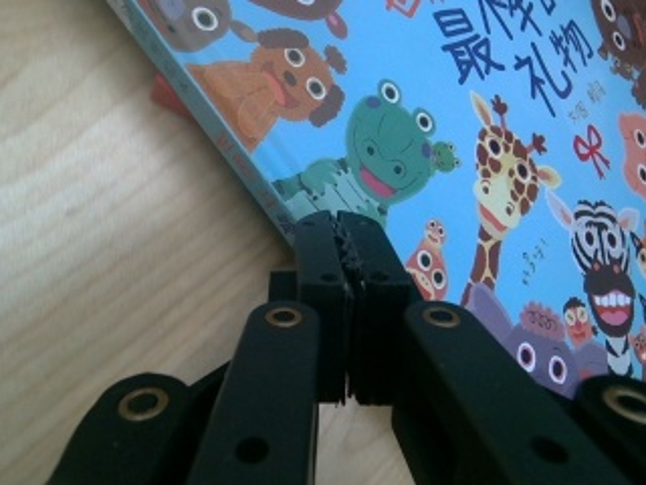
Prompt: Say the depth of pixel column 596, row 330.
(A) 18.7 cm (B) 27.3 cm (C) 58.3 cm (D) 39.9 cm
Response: (A) 18.7 cm

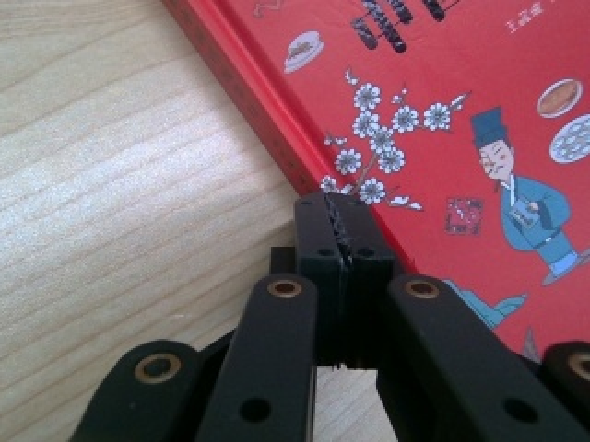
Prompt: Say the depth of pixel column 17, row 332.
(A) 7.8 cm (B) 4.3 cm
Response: (A) 7.8 cm

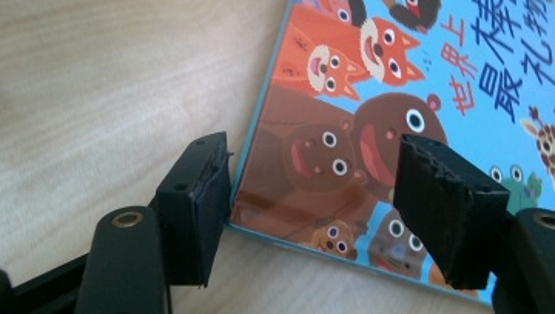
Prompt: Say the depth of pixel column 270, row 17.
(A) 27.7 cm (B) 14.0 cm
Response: (B) 14.0 cm

